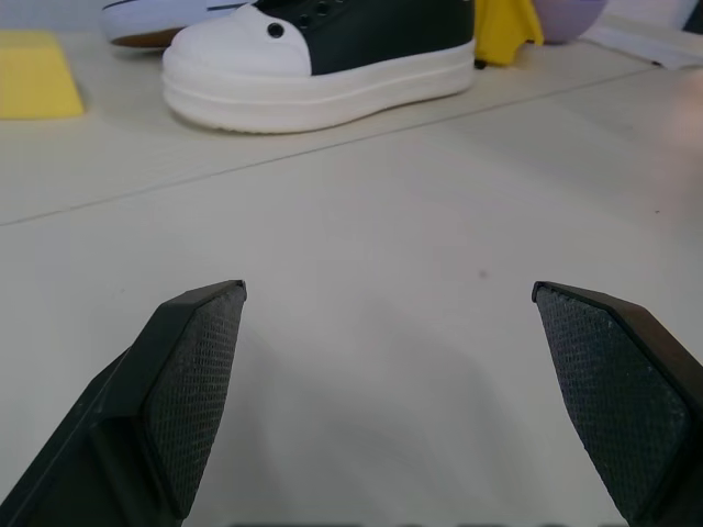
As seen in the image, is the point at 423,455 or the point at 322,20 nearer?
the point at 423,455

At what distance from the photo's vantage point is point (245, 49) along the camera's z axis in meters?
0.28

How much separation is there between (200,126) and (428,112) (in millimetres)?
171

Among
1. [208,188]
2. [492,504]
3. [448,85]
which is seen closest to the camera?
[492,504]

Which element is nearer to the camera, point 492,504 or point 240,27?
point 492,504

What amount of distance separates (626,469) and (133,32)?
1.480 ft

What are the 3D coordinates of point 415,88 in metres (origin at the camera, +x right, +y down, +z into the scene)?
(0.050, -0.137, 0.335)

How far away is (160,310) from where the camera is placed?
3.01 inches

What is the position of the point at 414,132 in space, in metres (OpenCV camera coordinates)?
(0.045, -0.095, 0.311)

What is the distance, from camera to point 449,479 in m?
0.12

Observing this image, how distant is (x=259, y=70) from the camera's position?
27.5cm

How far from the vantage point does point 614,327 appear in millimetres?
73

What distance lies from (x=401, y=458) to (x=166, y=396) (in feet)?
0.28

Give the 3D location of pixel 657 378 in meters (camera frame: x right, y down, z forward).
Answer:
(0.045, 0.017, 0.063)

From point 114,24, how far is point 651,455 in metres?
0.47

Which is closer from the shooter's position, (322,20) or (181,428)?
(181,428)

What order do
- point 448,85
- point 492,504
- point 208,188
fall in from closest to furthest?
point 492,504 → point 208,188 → point 448,85

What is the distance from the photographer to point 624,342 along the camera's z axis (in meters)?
0.07

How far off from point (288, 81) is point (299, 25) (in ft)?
0.12

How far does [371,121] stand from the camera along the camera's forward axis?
0.32m

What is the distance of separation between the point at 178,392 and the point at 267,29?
273 mm

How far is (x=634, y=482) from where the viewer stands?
0.07 metres

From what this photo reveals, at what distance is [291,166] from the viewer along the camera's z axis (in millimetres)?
267
